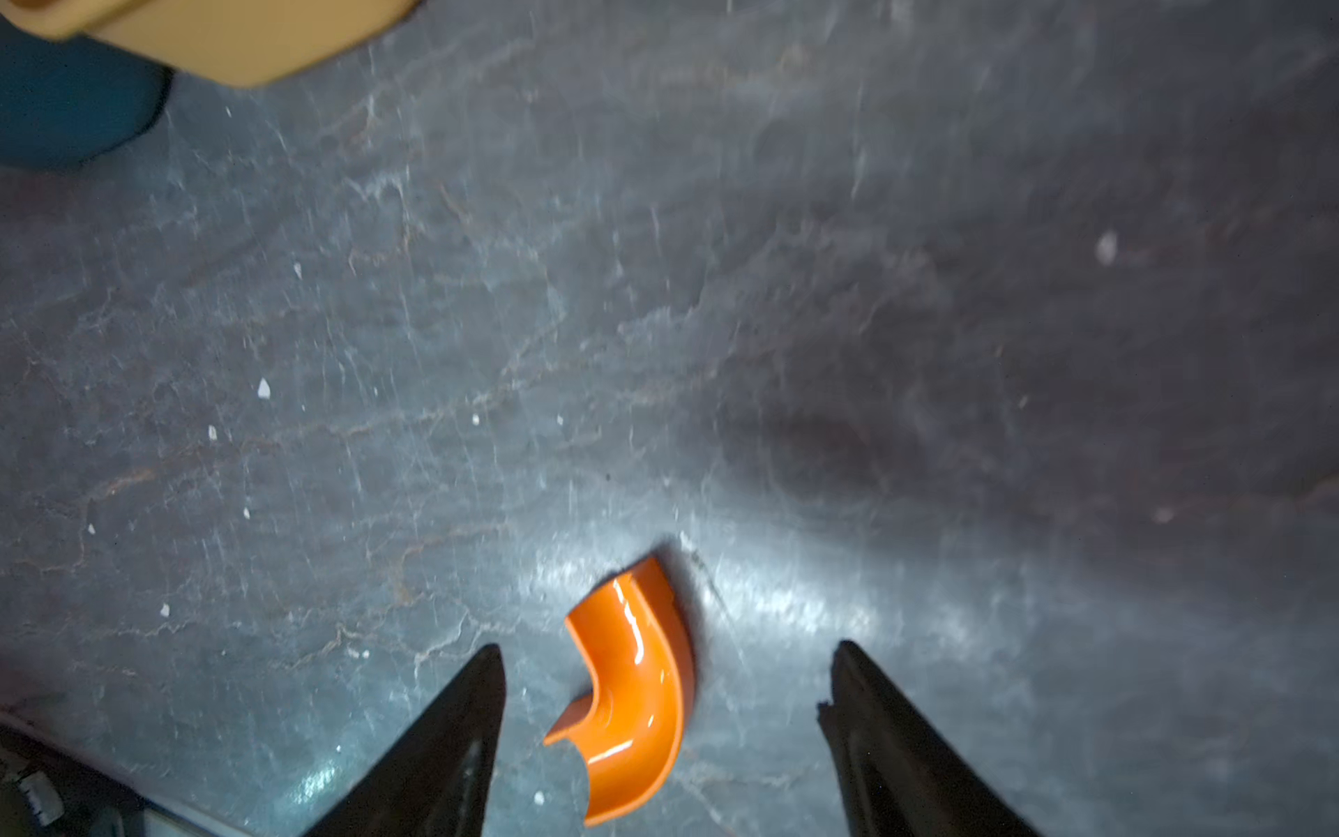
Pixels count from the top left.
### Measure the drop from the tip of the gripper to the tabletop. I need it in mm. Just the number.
68

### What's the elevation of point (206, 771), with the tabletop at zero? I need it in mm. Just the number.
0

